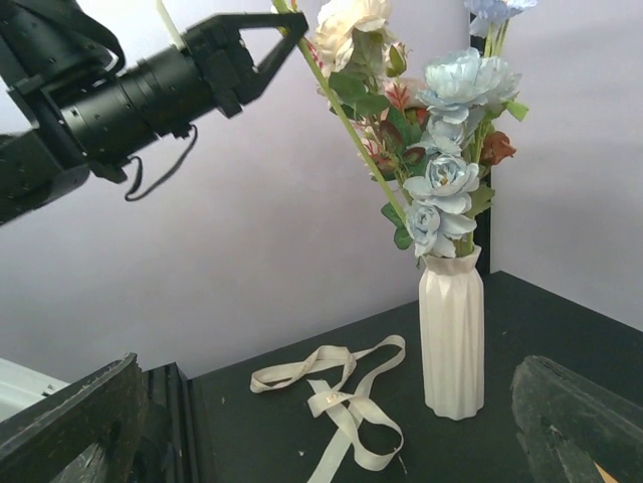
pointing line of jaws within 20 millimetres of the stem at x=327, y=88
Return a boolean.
false
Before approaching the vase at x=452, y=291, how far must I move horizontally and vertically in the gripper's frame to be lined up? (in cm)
right: 15.0 centimetres, down: 18.1 centimetres
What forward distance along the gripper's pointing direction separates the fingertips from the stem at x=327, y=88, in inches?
~12.3 inches
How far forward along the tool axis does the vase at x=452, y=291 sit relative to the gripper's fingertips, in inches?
~12.6 inches
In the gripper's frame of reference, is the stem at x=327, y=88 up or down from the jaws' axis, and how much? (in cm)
up: 4.2 centimetres
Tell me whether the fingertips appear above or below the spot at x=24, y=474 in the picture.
above
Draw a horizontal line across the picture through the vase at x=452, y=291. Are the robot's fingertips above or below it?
below
